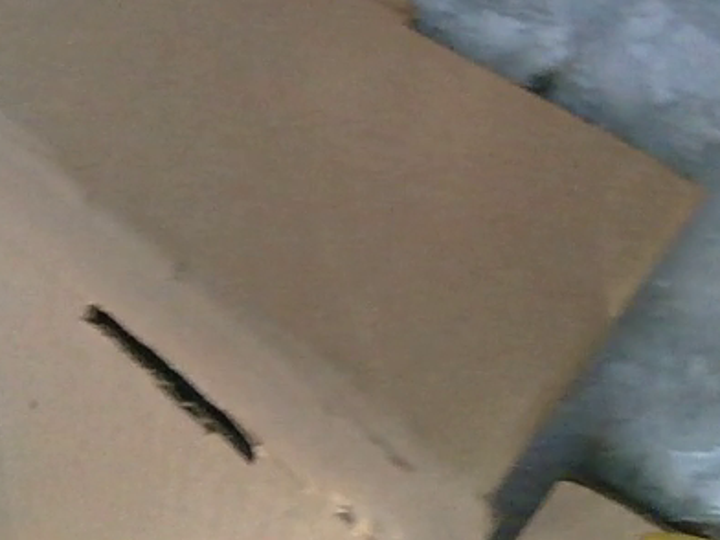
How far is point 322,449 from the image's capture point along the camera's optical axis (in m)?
0.127

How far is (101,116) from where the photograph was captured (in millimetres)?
126

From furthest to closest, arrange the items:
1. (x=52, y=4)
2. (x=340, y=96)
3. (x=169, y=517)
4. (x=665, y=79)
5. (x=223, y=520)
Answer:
(x=169, y=517) > (x=223, y=520) > (x=52, y=4) > (x=340, y=96) > (x=665, y=79)

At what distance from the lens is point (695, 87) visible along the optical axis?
0.087m

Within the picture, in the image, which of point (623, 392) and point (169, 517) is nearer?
point (623, 392)

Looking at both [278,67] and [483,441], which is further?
[278,67]

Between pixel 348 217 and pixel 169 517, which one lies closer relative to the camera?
pixel 348 217

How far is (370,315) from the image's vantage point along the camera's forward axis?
0.339 ft

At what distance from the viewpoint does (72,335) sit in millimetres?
197

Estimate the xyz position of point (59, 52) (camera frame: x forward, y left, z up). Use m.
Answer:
(0.131, 0.053, 0.039)

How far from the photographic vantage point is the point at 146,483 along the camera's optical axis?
0.207 metres

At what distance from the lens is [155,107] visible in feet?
0.402

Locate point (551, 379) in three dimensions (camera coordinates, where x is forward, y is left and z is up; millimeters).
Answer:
(93, -25, -14)

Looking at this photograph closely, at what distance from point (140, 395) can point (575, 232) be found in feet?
0.429

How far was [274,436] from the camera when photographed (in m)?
0.145

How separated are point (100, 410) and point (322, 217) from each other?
13.0 centimetres

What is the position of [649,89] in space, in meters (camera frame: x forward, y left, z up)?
(0.091, -0.037, 0.023)

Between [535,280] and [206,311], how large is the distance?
0.055 m

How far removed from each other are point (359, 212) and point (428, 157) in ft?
0.042

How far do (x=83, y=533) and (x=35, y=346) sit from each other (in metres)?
0.086

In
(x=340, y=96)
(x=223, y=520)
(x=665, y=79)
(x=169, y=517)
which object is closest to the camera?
(x=665, y=79)

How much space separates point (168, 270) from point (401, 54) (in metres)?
0.051

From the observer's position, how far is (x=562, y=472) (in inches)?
4.82
